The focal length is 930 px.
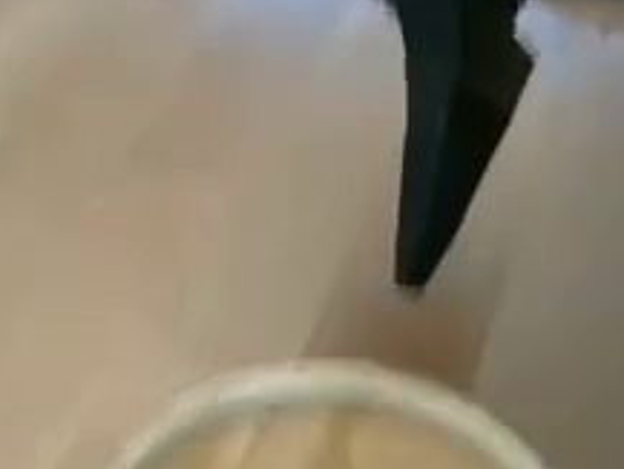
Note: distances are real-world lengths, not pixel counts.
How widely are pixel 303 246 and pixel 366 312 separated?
34 mm

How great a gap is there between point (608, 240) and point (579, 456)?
88 mm

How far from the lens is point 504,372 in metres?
0.27

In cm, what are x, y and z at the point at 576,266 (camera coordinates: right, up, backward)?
(8.0, -1.1, -30.0)

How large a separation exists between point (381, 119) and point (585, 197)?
0.257 feet

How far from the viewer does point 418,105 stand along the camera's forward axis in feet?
0.78

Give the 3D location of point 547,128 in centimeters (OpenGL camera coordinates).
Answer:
(8.3, 3.7, -35.6)

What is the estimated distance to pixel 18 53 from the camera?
1.284 feet

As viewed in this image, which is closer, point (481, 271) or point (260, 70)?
point (481, 271)

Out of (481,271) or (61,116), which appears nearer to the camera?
(481,271)

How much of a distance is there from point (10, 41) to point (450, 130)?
23.9 cm

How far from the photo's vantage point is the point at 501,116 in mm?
257

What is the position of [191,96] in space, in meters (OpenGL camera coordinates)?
(-0.048, 0.053, -0.368)

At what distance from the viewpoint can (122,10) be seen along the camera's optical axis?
16.51 inches

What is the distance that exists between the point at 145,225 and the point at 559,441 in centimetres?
14.6

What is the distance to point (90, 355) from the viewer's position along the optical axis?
26.5 centimetres

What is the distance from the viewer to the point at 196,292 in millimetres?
287

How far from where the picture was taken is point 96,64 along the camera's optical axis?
386 millimetres

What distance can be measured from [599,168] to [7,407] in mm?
214

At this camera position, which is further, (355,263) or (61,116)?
(61,116)

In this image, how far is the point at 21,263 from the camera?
294mm
